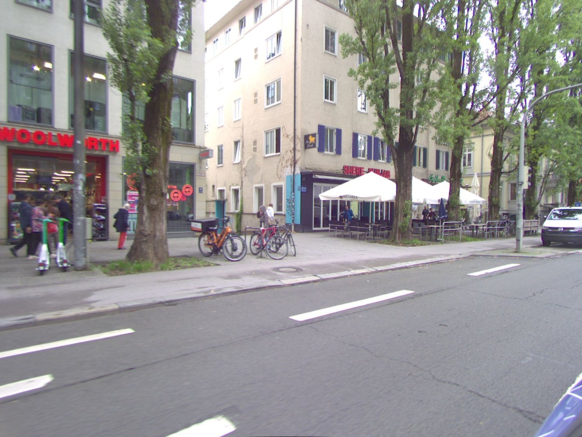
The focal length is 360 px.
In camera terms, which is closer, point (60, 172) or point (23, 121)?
point (23, 121)

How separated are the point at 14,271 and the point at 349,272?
7.89 m

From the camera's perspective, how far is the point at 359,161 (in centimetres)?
2471

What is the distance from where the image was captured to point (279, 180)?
75.3 feet

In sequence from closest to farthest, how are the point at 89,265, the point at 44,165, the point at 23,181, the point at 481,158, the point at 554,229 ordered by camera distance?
the point at 89,265, the point at 44,165, the point at 554,229, the point at 23,181, the point at 481,158

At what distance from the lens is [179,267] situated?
9.17 meters

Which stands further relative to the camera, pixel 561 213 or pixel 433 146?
pixel 433 146

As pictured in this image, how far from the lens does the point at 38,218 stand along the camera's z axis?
32.9ft

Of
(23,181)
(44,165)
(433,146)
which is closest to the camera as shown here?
(44,165)

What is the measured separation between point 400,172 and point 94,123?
13.4m

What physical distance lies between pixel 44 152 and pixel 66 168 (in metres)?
2.79

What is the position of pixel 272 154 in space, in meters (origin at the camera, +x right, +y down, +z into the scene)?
(-1.17, -4.04, 23.56)

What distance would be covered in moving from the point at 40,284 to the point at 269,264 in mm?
5179

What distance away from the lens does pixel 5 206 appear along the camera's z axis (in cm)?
1286

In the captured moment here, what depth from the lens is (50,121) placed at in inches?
545

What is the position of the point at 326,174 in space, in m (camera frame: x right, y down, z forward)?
(2.10, -2.47, 21.34)

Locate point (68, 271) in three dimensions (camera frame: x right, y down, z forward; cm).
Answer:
(-506, 115, 819)

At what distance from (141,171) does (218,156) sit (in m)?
21.5

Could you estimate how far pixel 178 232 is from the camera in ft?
55.2

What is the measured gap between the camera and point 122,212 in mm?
12367

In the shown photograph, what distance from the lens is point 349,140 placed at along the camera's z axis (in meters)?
23.8

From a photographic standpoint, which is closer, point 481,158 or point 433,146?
point 433,146

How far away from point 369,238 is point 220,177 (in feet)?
50.8
